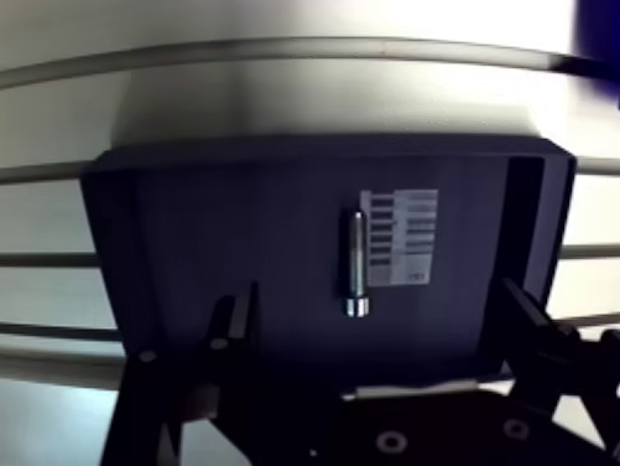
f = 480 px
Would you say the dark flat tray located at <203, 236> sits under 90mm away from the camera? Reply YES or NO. NO.
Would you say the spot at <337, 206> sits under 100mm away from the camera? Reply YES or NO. NO.
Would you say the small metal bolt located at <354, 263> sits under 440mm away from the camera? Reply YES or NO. YES.
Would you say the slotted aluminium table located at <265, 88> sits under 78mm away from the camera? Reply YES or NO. NO.
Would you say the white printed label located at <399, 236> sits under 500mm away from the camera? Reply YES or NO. YES.
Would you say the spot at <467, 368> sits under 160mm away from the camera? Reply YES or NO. NO.
